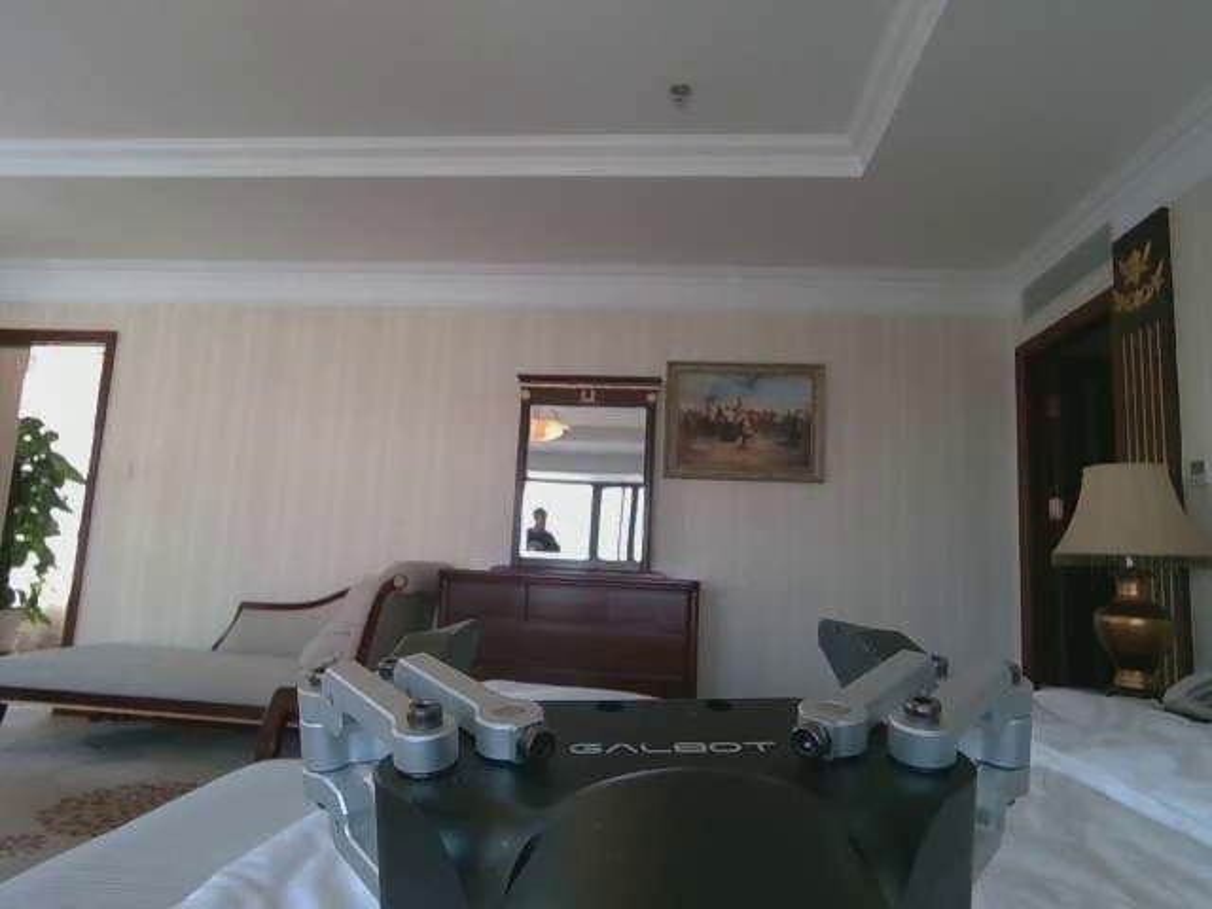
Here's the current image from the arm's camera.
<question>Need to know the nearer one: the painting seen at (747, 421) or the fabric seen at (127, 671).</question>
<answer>The fabric is closest.</answer>
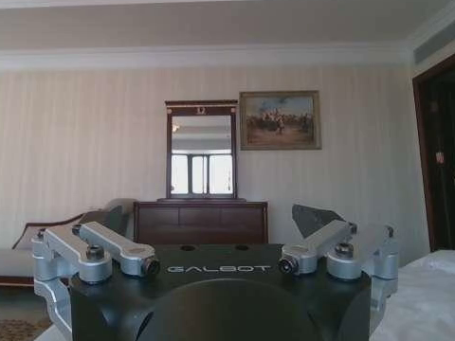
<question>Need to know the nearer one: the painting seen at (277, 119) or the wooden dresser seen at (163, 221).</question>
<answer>The wooden dresser is closest.</answer>
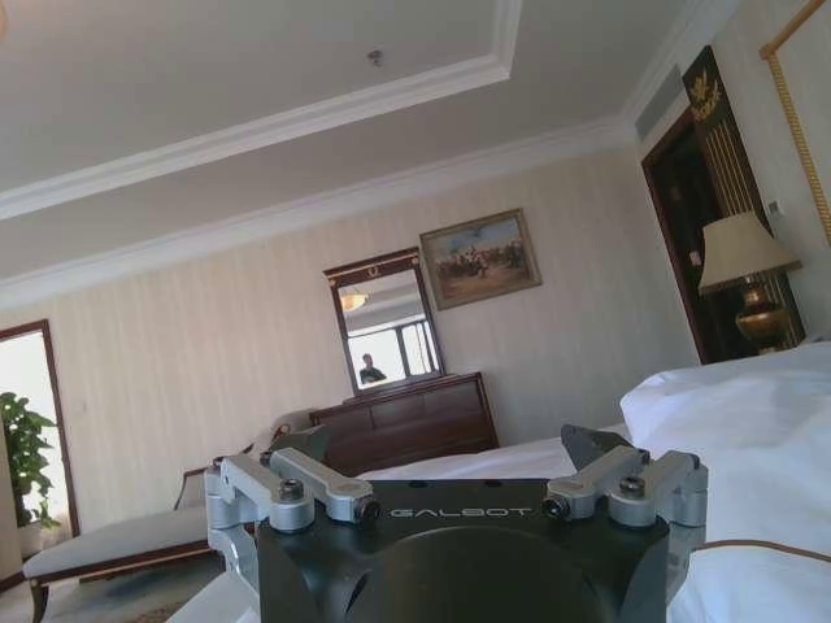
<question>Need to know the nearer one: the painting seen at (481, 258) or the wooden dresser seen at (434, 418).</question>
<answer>The wooden dresser is closest.</answer>
